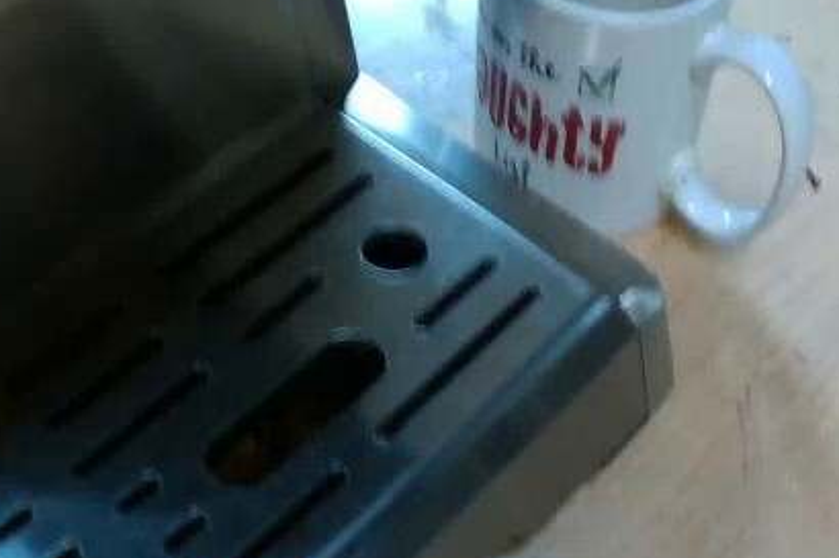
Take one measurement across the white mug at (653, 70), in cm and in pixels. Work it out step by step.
Physical size ~ 10.4 cm
Edge pixels: (477, 66), (800, 74)
Size in the image = sqrt((800 - 477)**2 + (74 - 66)**2) = 323 px
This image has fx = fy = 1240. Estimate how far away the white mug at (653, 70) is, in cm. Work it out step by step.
Depth = focal length * physical size / size in the image = 1240 * 10.4 / 323 = 39.9 cm
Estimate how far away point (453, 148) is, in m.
0.381
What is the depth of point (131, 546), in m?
0.291
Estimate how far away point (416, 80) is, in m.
0.473
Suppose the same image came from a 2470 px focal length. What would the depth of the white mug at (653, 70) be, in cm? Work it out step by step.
Depth = focal length * physical size / size in the image = 2470 * 10.4 / 323 = 79.5 cm
